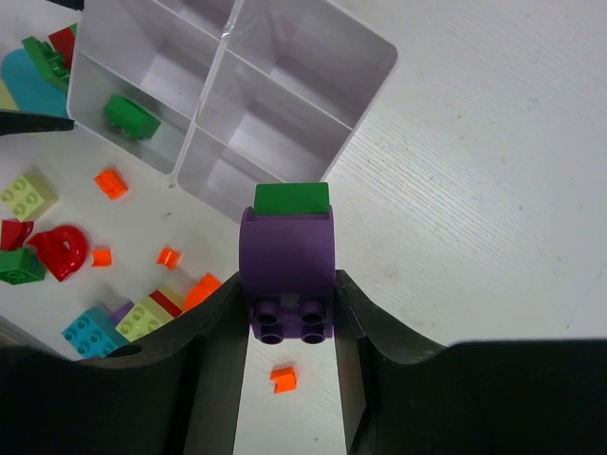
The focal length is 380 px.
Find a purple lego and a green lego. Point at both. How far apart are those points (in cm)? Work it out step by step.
Purple lego: at (287, 250), depth ≈ 12.6 cm
Green lego: at (275, 198), depth ≈ 16.0 cm
Offset in the image plane ≈ 2.1 cm
Depth offset = 16.0 − 12.6 = 3.4 cm
Total distance = √(offset in the image plane² + depth offset²) = √(2.1² + 3.4²) = 4.0 cm
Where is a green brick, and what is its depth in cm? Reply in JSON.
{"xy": [22, 267], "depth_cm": 33.3}
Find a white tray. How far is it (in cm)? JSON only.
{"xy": [243, 106], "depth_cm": 31.8}
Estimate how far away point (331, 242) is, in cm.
12.6
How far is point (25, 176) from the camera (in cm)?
33.8
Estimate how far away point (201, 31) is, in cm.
23.0
